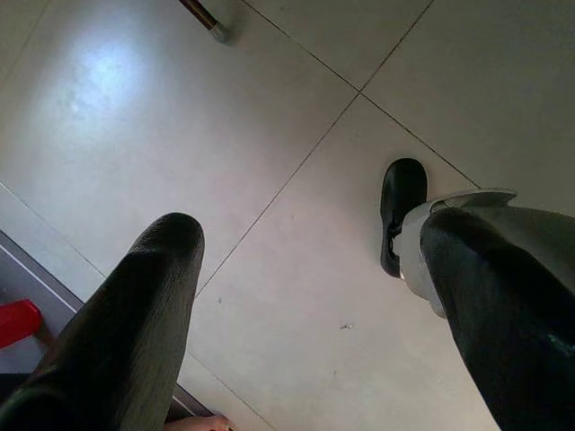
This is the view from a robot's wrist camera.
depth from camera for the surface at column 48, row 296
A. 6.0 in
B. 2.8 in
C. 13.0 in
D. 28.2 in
D

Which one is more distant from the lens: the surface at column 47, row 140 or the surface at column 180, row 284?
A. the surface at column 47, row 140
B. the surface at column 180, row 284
A

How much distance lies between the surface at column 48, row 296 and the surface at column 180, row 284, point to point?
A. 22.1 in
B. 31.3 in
B

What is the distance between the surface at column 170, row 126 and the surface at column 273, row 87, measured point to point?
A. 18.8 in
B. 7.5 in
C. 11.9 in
B

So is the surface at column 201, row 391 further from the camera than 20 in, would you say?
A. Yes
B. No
A

